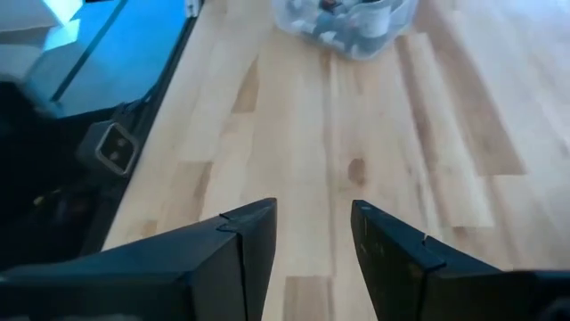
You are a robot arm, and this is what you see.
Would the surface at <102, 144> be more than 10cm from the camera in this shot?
yep
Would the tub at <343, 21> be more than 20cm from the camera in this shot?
yep
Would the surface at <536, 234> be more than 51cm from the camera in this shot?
nope
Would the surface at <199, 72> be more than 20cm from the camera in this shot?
yep
